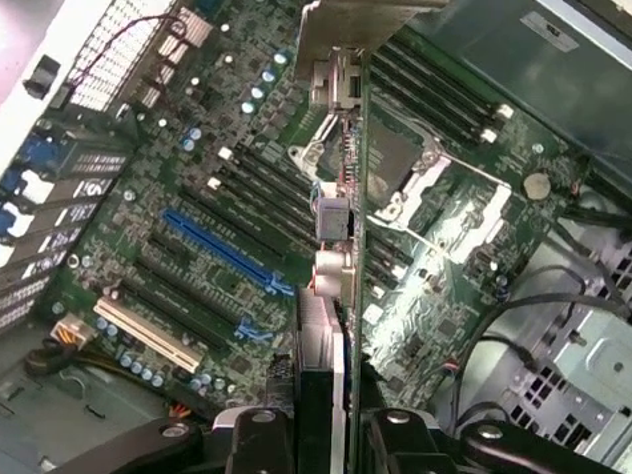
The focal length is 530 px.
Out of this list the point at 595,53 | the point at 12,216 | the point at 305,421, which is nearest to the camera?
the point at 305,421

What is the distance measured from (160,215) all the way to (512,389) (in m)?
0.305

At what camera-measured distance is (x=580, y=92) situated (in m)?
0.299

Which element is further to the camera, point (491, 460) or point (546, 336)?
point (546, 336)

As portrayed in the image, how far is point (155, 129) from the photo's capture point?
37.0 cm

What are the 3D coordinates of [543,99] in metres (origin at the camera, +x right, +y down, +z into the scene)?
(0.151, -0.091, 0.348)

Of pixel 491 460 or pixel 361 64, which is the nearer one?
pixel 491 460

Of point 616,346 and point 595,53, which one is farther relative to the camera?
point 616,346

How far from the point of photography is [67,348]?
1.135 feet

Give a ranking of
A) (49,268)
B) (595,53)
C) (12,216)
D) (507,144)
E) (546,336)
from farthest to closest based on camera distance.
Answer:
(546,336) → (507,144) → (49,268) → (12,216) → (595,53)

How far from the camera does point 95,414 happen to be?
1.104 feet

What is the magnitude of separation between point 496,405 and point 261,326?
0.186 meters

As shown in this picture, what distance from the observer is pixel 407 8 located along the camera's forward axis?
0.314 ft

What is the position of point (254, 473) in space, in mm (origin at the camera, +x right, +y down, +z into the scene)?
(-10, 38, 86)

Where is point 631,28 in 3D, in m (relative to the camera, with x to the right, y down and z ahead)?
(0.139, -0.092, 0.231)

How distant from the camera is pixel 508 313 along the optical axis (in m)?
0.410

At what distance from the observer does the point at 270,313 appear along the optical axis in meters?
0.390

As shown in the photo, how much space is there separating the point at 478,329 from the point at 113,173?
287 millimetres

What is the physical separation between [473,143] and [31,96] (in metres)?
0.285

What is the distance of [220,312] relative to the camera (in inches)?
15.22

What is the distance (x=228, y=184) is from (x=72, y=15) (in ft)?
0.566

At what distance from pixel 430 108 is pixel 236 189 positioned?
0.151 meters

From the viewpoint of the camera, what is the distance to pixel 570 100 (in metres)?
0.322
